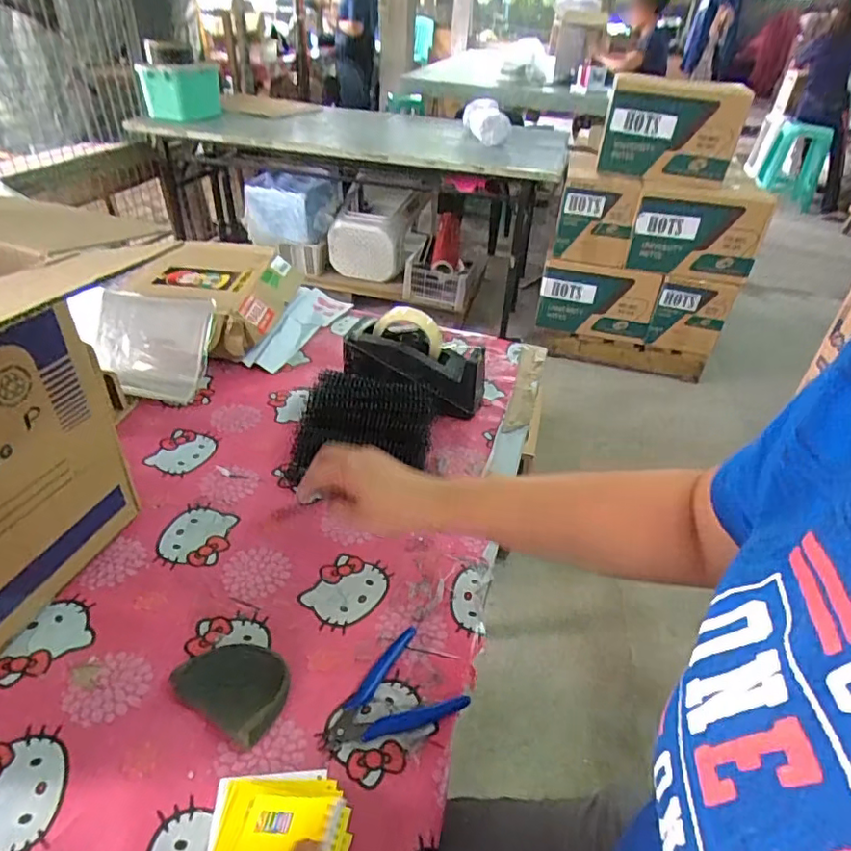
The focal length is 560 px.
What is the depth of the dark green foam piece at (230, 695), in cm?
47.6
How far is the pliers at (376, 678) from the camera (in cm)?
48.9
